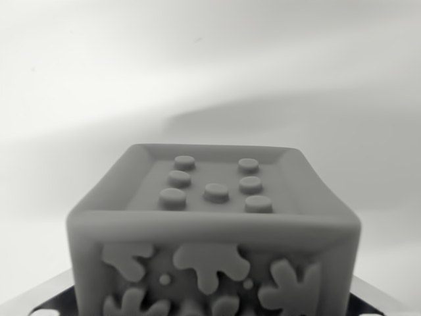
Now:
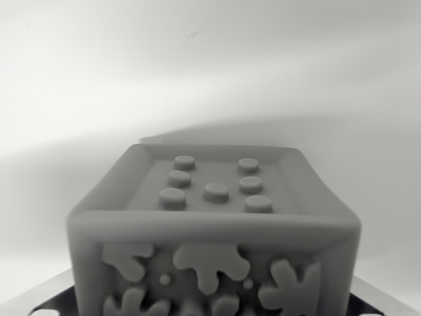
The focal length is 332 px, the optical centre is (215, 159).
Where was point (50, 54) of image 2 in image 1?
[87, 54]
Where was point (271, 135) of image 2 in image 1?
[259, 118]
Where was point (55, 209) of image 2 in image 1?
[88, 178]
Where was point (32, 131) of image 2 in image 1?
[72, 115]
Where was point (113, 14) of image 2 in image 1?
[137, 24]
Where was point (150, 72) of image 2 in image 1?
[165, 68]
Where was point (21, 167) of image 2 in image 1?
[62, 144]
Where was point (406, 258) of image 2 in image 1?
[368, 218]
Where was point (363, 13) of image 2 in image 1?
[329, 23]
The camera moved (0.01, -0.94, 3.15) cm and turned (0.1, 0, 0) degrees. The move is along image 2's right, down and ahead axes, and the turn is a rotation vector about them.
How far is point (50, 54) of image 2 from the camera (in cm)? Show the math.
In image 1: (87, 54)
Lens distortion: small
With the camera's turn undone = (87, 54) rotated by (-0.1, 0, 0) degrees = (87, 55)
Shift in x = 87 - 50 = 37 px
Pixels from centre = 87 - 215 = -128 px
Depth = (focal length * move right - pixels from centre * move ahead) / shift = (332 * 0.01 - (-128) * 3.15) / 37 = (3.32 - (-403.2)) / 37 = 406.52 / 37 = 11.0 cm
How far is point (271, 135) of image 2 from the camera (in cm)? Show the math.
In image 1: (259, 118)
Lens distortion: small
With the camera's turn undone = (259, 118) rotated by (-0.1, 0, 0) degrees = (259, 119)
Shift in y = 119 - 135 = -16 px
Pixels from centre = 119 - 159 = -40 px
Depth = (focal length * move down - pixels from centre * move ahead) / shift = (332 * (-0.94) - (-40) * 3.15) / (-16) = (-312.08 - (-126)) / (-16) = -186.08 / (-16) = 11.6 cm
